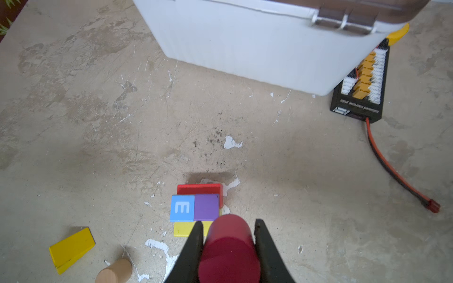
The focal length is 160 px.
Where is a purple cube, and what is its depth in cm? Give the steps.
Position in the image: (206, 201)
Opposite edges: (195, 207), (218, 207)
Size in the image = 218 - 195 = 23 px
Actual size ~ 3.0 cm
Depth = focal length * actual size / size in the image = 160 * 3.0 / 23 = 20.9 cm
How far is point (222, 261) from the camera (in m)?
0.072
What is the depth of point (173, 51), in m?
0.287
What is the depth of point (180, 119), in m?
0.281
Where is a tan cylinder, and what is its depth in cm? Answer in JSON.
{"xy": [117, 272], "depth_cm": 19.7}
